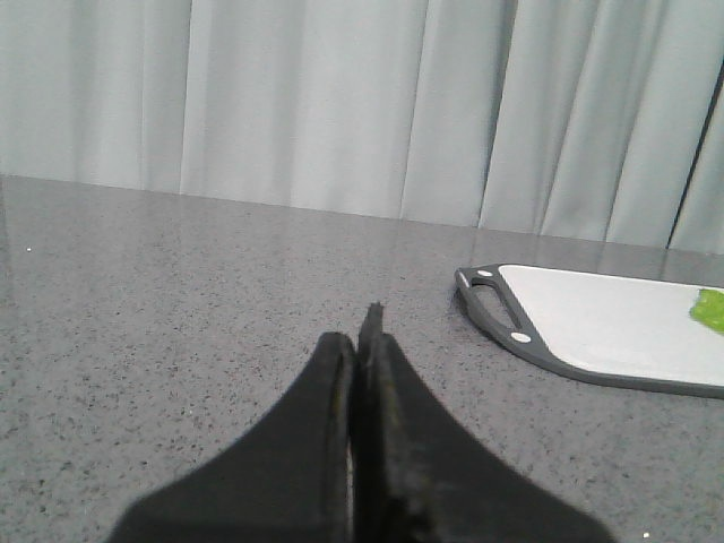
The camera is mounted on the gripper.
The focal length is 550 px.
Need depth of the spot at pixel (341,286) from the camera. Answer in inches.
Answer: Looking through the camera, the spot at pixel (341,286) is about 20.5in away.
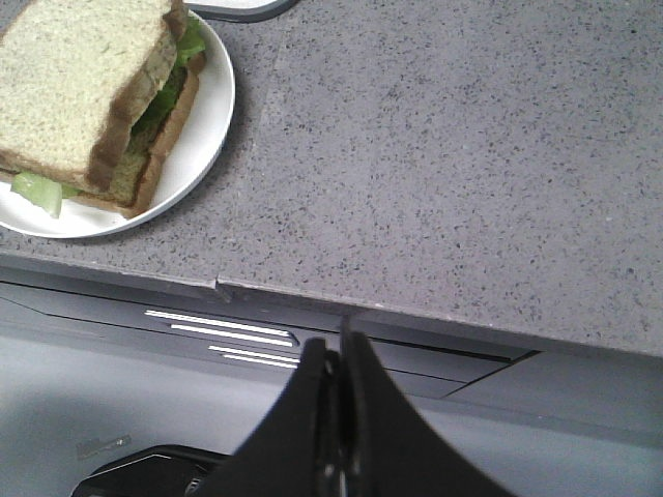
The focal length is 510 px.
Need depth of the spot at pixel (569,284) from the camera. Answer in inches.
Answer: Looking through the camera, the spot at pixel (569,284) is about 11.3in away.
